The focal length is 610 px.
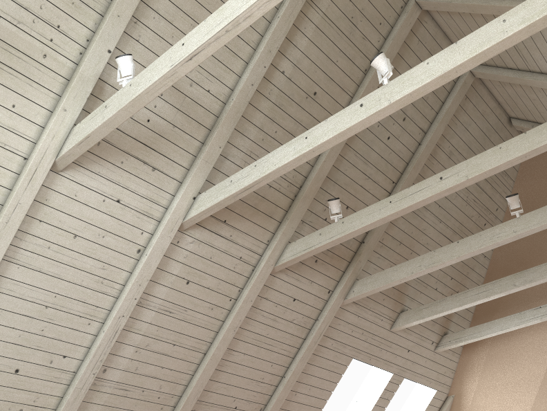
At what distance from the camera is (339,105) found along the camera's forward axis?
2901 mm

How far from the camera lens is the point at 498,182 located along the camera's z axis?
3.92 meters

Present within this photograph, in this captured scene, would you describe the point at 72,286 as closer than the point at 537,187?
Yes

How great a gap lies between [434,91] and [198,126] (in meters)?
1.41

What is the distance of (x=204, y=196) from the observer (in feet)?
8.21

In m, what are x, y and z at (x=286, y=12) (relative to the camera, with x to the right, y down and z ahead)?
(0.05, -0.76, 2.51)

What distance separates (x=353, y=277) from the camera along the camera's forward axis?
10.9ft

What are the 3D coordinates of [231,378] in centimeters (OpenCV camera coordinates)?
(-22, 89, 307)

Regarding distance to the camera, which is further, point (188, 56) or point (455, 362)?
point (455, 362)

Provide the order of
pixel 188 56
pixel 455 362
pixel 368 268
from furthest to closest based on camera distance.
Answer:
pixel 455 362, pixel 368 268, pixel 188 56

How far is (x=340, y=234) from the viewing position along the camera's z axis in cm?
275

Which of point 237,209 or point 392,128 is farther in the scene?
point 392,128

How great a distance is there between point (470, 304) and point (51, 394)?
234 cm

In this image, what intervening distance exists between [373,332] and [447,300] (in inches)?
18.7

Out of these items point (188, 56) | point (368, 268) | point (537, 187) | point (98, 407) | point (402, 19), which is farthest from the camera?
point (537, 187)

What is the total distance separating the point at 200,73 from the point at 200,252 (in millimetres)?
769

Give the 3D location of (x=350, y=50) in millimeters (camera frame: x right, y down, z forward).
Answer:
(346, -692, 2834)

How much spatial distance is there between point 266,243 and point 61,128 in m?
1.15

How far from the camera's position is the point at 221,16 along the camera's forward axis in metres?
1.75

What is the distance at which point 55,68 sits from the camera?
2081 millimetres

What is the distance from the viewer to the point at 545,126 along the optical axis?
7.59 feet

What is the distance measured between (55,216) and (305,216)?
1234mm

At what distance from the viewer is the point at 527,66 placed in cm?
305
